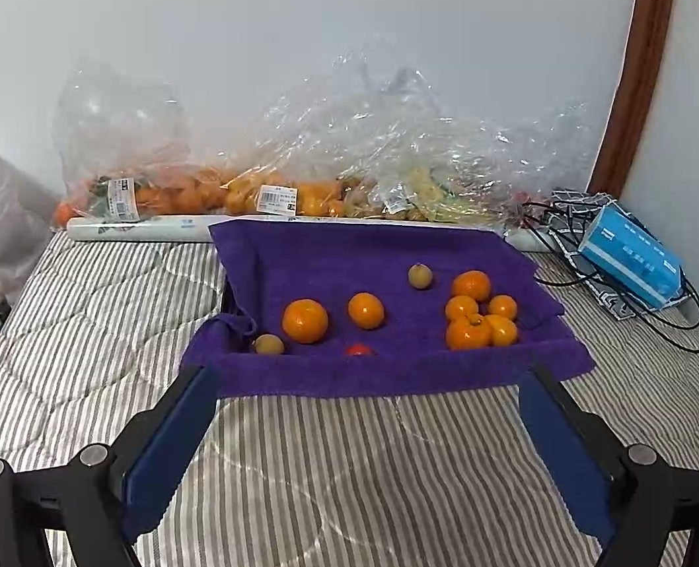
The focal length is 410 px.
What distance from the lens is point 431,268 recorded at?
1.590ft

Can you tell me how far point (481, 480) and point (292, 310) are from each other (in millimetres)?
216

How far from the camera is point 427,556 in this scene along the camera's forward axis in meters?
0.227

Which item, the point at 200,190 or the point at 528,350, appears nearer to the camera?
the point at 528,350

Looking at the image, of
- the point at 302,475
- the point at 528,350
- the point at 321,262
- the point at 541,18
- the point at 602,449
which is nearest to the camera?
the point at 602,449

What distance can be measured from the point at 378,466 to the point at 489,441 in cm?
9.6

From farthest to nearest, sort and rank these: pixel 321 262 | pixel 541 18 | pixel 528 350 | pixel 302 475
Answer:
1. pixel 541 18
2. pixel 321 262
3. pixel 528 350
4. pixel 302 475

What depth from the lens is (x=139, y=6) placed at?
1.329 feet

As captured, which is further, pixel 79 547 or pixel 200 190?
pixel 200 190

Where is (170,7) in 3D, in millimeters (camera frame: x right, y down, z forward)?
(-249, -368, 419)

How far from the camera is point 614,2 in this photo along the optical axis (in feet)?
1.628

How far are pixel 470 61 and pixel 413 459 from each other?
1.851 feet

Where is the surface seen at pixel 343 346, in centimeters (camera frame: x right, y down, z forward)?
(-0.6, 5.8, 37.2)

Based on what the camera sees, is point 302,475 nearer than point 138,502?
No

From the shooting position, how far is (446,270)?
484 millimetres

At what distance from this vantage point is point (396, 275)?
46.8 cm

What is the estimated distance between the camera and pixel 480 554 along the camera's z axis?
0.227 meters

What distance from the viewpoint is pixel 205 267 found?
44.6 centimetres

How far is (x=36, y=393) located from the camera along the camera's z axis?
0.904 feet

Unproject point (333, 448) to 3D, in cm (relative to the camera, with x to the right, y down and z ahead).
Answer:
(-1.3, 12.6, 29.3)

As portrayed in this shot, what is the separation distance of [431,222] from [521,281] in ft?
0.481

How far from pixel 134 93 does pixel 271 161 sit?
0.232 metres

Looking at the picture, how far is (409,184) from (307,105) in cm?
17.3
